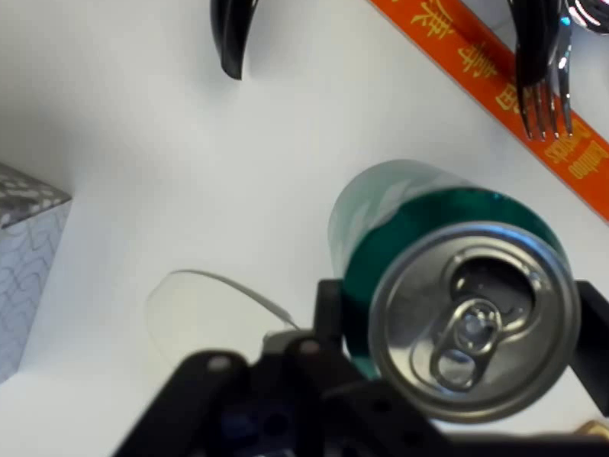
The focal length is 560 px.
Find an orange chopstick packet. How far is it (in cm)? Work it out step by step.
Pixel: (465, 63)
Opposite edges: (475, 99), (514, 57)
Span in the image = √((514 − 475)² + (99 − 57)²) = 57 px
Actual span ≈ 2.6 cm
Depth = focal length × actual span / span in the image = 560 × 2.6 / 57 = 25.5 cm
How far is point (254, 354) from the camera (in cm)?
31.1
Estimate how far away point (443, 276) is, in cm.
13.7
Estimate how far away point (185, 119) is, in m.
0.28
